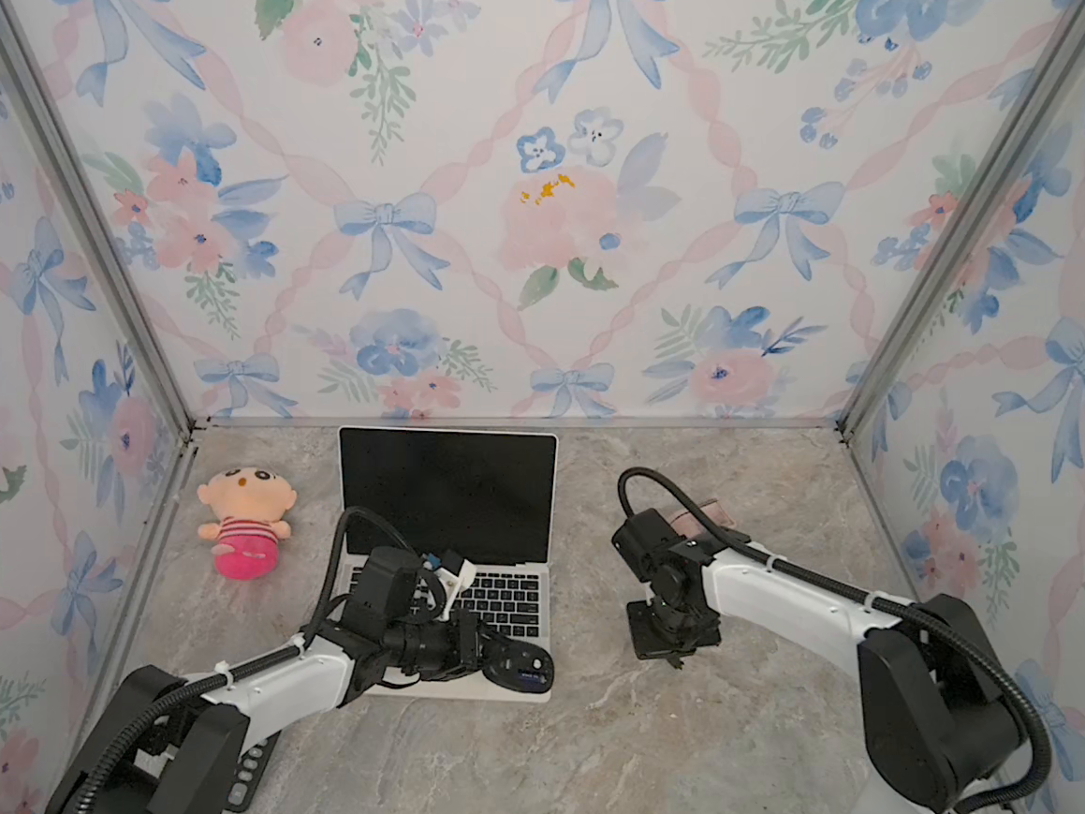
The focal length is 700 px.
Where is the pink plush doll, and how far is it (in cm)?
(249, 505), 103.5 cm
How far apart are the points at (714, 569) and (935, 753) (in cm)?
22.4
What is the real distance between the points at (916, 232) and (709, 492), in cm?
46.5
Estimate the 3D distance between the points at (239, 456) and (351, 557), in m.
0.303
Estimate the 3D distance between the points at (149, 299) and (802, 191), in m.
0.954
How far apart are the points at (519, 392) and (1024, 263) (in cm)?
71.1
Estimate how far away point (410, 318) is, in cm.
110.3
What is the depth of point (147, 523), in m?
1.143
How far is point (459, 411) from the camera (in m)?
1.246
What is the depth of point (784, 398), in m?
1.230
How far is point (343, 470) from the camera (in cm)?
98.3
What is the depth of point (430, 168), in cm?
92.9
